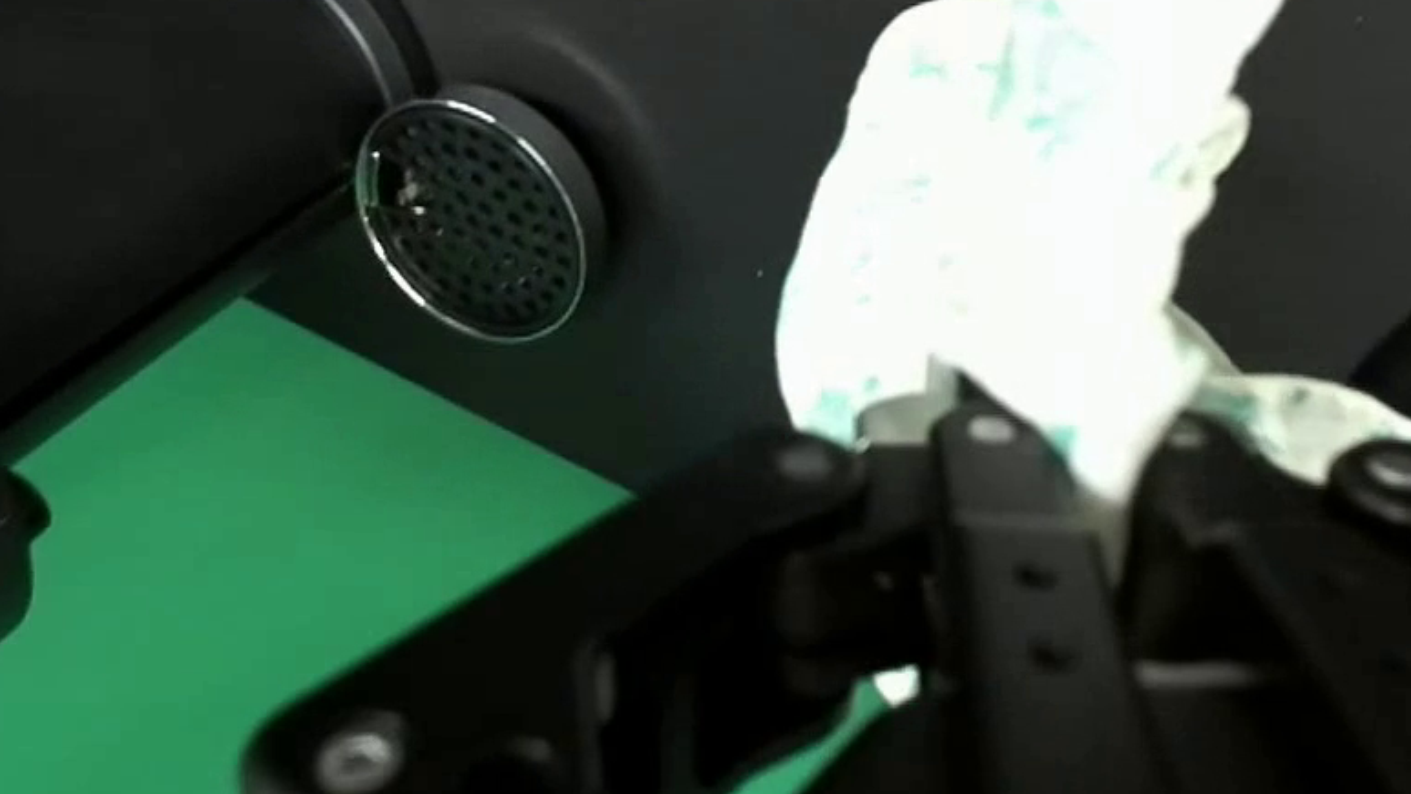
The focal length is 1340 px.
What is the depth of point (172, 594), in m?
0.655
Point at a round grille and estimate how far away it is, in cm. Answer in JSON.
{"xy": [475, 181], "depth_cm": 43.7}
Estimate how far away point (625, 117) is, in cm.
44.1
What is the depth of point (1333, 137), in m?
0.352
